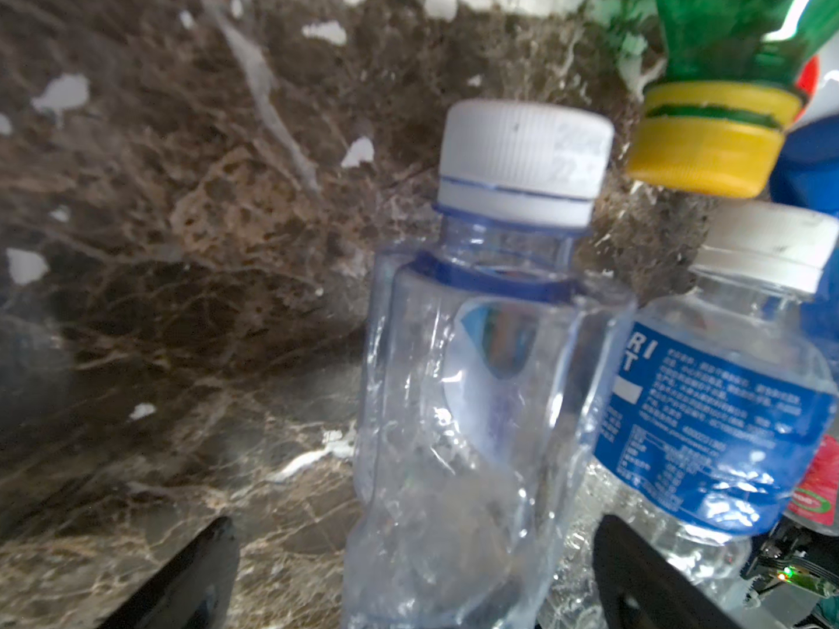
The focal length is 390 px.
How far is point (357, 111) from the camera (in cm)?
9.0
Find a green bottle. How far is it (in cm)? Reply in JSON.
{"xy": [747, 27], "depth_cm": 8.3}
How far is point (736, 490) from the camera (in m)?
0.111
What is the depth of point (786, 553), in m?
0.357
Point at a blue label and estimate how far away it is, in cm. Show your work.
Pixel: (712, 432)
Endpoints: (679, 518), (735, 364)
Size in pixels = sqrt((735 - 679)^2 + (518 - 364)^2) = 164 px
Physical size ≈ 4.6 cm
Depth = focal length * physical size / size in pixels = 390 * 4.6 / 164 = 10.9 cm
